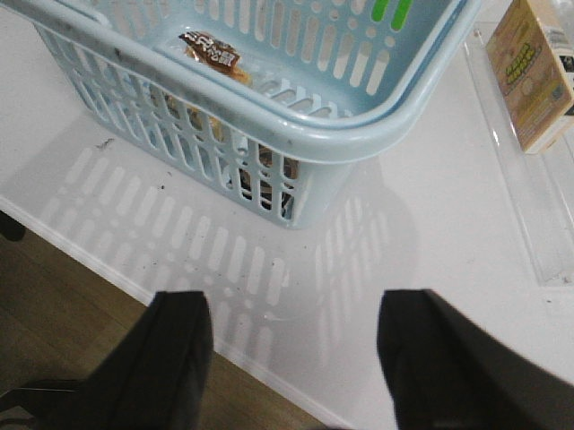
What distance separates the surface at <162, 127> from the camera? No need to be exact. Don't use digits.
thirty-seven centimetres

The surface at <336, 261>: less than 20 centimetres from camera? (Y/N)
N

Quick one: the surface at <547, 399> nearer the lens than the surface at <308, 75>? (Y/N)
Y

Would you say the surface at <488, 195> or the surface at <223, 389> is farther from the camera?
the surface at <223, 389>

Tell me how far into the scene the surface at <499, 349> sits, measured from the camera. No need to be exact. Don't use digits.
eight centimetres

